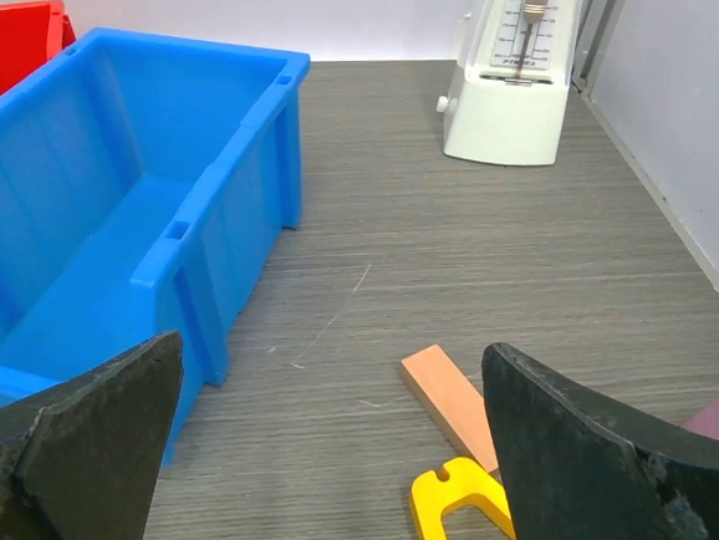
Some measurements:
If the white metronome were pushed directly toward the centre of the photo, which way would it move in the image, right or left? left
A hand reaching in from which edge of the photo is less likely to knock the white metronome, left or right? left
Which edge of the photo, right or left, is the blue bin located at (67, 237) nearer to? left
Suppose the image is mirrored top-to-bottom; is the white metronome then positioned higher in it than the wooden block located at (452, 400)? no
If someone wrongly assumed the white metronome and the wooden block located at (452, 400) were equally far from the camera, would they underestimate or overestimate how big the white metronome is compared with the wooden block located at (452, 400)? underestimate
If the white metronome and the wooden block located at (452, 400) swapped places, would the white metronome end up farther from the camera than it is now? no
